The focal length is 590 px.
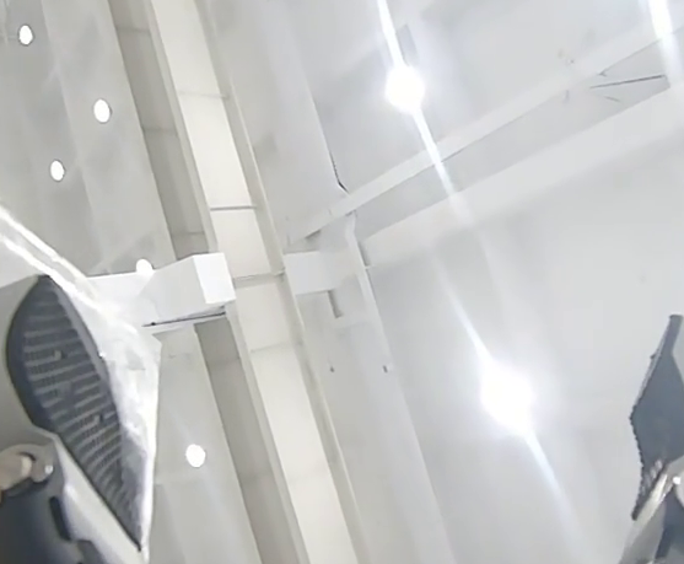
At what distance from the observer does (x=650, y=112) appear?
14.876 feet

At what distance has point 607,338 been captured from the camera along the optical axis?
5.038 meters

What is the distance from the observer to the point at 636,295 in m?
4.853

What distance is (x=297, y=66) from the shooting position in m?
6.238

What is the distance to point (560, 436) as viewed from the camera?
5.300 m

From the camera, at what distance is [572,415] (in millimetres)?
5228
